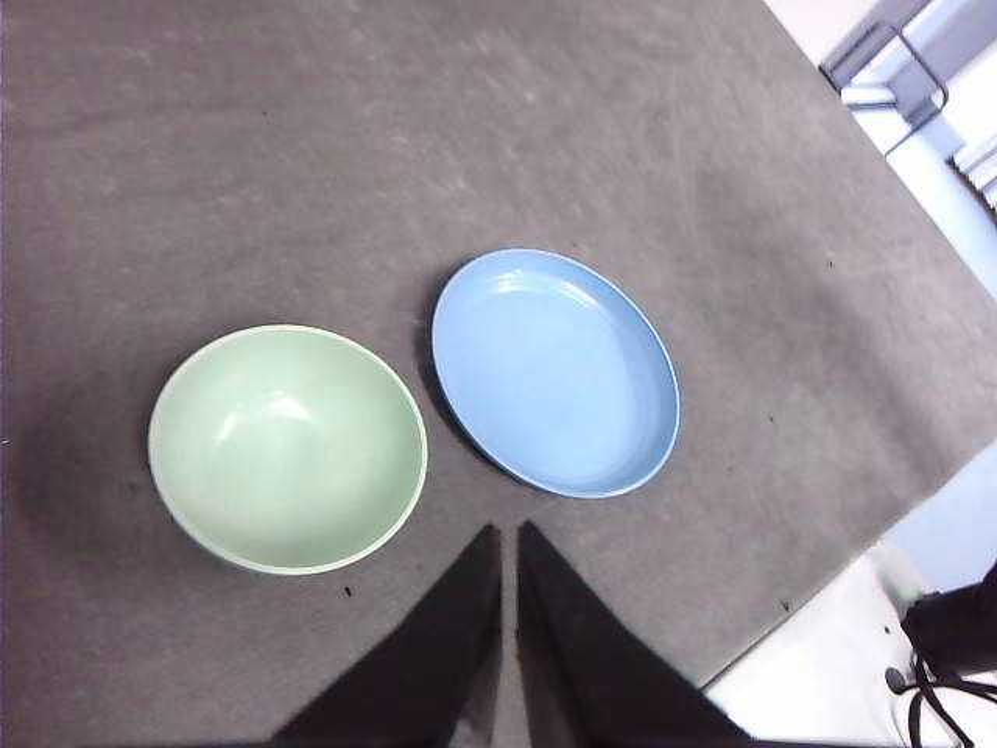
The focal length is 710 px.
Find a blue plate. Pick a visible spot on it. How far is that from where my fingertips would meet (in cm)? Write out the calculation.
Where the fingertips would meet: pixel (515, 544), depth ≈ 12.3 cm
Blue plate: pixel (555, 373), depth ≈ 52.4 cm
Ahead = object depth - fingertip depth = 52.4 - 12.3 = 40.1 cm
Right of the fingertips ≈ 3.3 cm
Down from the fingertips ≈ -3.1 cm
Straight-line distance = √(ahead² + right² + down²) = √(40.1² + 3.3² + (-3.1)²) = 40.4 cm
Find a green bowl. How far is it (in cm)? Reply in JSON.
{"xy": [288, 451], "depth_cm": 40.3}
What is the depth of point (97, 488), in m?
0.364
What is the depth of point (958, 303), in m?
0.864
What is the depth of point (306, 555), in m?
0.361
